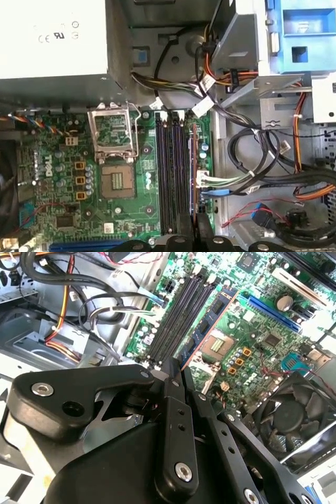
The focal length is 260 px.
Prompt: Quick one: depth of the open silver processor socket located at (114, 135)?
Response: Its depth is about 32 cm.

Prompt: Depth of the green motherboard located at (91, 177) from the viewer?
Response: Its depth is about 32 cm.

Prompt: Depth estimate for the surface at (222, 193), please.
Response: It's 31 cm away.

Prompt: At what distance from the camera does the surface at (293, 163) appear?
Response: Roughly 29 cm from the viewpoint.

Prompt: depth from camera for the surface at (36, 190)
Response: It's about 32 cm away.

Prompt: How distant is the open silver processor socket located at (114, 135) from the green motherboard located at (91, 177)?
Response: It's about 6 cm.

